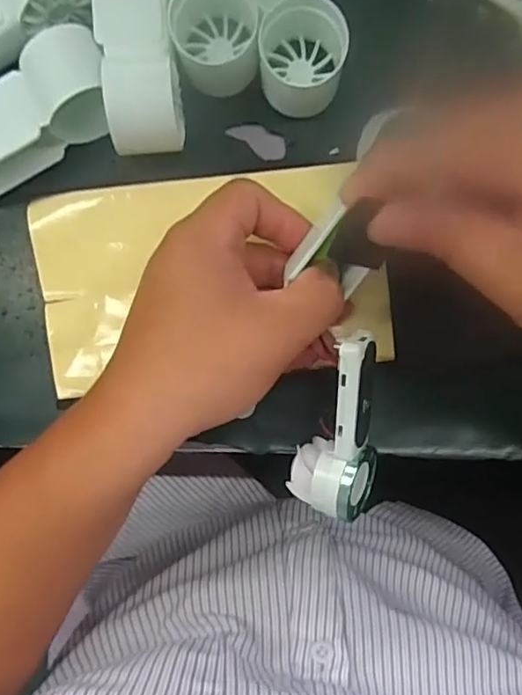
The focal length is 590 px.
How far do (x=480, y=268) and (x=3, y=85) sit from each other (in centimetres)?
22.8

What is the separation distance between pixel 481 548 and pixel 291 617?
0.23 meters

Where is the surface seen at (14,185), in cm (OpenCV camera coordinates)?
(-12.2, -7.8, 31.3)

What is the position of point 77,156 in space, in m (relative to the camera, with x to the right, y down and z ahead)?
(-0.091, -0.092, 0.315)

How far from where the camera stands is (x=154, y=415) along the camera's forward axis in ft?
0.77

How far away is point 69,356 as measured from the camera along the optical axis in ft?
1.00

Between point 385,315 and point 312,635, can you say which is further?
point 385,315

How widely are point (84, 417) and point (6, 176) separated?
0.14 meters

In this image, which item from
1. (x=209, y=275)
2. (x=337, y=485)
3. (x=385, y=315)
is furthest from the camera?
(x=385, y=315)

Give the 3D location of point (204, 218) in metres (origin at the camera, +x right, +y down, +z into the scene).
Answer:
(-0.023, -0.051, 0.256)

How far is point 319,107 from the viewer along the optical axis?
0.31m

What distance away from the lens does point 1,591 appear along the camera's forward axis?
0.785 feet

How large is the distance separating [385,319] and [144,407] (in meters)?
0.14

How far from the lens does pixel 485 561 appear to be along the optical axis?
0.43 metres

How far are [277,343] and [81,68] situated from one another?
0.16 metres

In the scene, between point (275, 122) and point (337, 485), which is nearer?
point (337, 485)

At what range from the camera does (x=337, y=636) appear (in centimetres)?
26.7

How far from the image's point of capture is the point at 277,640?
0.877 ft

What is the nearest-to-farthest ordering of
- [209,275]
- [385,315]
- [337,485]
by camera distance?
[209,275]
[337,485]
[385,315]

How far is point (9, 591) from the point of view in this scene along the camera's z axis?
0.24 meters

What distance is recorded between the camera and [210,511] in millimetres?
424

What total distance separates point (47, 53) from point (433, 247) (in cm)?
19.7

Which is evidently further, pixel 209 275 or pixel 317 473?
pixel 317 473
